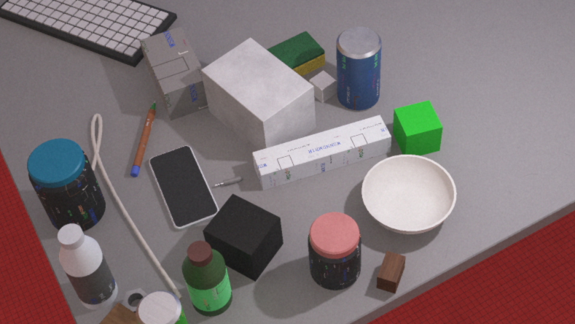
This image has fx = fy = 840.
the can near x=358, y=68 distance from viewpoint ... 4.0 feet
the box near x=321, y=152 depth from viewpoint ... 4.0 feet
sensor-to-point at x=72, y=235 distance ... 3.3 feet
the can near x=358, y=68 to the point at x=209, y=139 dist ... 0.8 feet
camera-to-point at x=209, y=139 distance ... 4.2 feet
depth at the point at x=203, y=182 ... 4.0 feet
